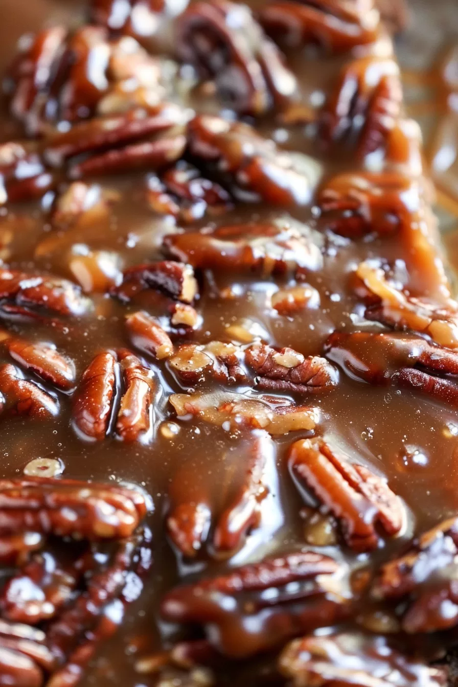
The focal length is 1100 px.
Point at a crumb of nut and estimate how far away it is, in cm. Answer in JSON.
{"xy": [295, 299], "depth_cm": 24.3}
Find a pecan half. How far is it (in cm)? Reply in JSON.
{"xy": [259, 611], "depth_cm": 19.6}
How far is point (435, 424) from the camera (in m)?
0.225
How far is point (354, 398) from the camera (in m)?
0.228
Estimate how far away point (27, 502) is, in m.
0.203
